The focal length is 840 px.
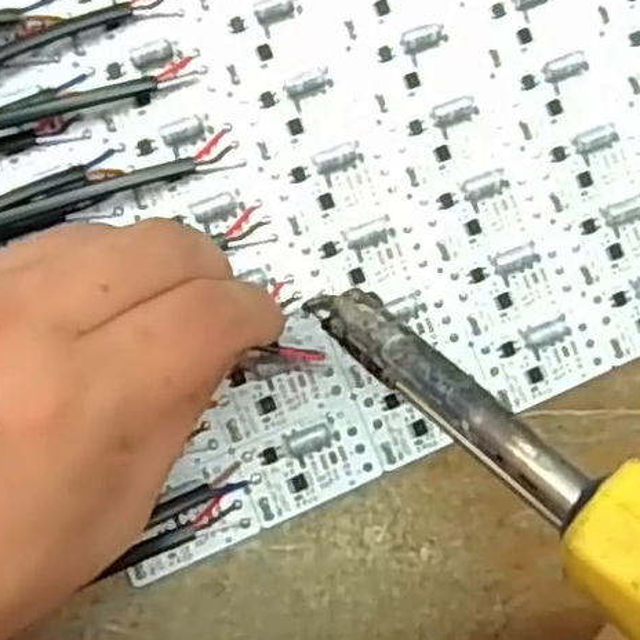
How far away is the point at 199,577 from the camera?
0.277 m

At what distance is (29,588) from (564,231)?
175mm

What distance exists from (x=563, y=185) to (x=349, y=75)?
0.078 metres

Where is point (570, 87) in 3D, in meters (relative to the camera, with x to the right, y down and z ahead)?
(0.082, -0.076, 0.260)

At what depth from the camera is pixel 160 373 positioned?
0.201m

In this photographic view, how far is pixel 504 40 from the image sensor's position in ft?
0.852

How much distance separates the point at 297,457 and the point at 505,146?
0.118 metres

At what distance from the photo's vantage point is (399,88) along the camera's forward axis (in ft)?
0.860

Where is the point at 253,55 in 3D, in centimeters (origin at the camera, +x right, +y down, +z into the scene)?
(-2.1, -8.4, 26.2)

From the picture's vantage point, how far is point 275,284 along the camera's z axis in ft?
0.883

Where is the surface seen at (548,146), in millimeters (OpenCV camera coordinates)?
(75, -56, 263)

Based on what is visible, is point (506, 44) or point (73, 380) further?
point (506, 44)

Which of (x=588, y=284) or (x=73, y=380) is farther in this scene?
(x=588, y=284)

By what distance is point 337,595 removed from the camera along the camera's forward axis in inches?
10.91

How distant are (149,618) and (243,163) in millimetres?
139

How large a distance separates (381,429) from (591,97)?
5.01 inches

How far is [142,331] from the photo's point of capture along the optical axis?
20.1 cm

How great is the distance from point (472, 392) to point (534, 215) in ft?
0.260

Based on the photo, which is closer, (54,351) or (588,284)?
(54,351)

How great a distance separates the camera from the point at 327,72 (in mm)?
262

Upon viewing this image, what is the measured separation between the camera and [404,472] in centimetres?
27.4
